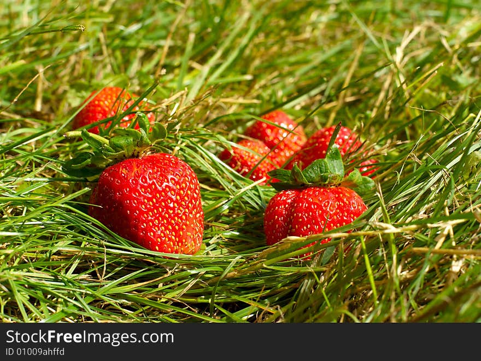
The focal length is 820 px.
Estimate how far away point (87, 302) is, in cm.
24.4
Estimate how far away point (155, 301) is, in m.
0.254
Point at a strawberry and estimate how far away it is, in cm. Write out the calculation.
Position in the image: (141, 189)
Opposite edges: (82, 130), (199, 248)
Size in the image = √((199 − 82)² + (248 − 130)²) = 166 px
Physical size ≈ 5.3 cm
Depth = focal length × physical size ÷ size in the image = 820 × 5.3 ÷ 166 = 26.2 cm
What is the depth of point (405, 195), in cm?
26.4
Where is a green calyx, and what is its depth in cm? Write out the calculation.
Position in the image: (322, 173)
Opposite edges: (269, 176), (370, 178)
Size in the image = √((370 − 269)² + (178 − 176)²) = 101 px
Physical size ≈ 3.3 cm
Depth = focal length × physical size ÷ size in the image = 820 × 3.3 ÷ 101 = 26.8 cm
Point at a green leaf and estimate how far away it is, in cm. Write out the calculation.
Position in the image: (81, 166)
Opposite edges: (62, 166), (101, 168)
Size in the image = √((101 − 62)² + (168 − 166)²) = 39 px
Physical size ≈ 1.3 cm
Depth = focal length × physical size ÷ size in the image = 820 × 1.3 ÷ 39 = 27.3 cm
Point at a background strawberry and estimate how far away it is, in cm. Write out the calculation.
Position in the image: (315, 198)
Opposite edges: (264, 230), (357, 170)
Size in the image = √((357 − 264)² + (230 − 170)²) = 111 px
Physical size ≈ 3.6 cm
Depth = focal length × physical size ÷ size in the image = 820 × 3.6 ÷ 111 = 26.6 cm
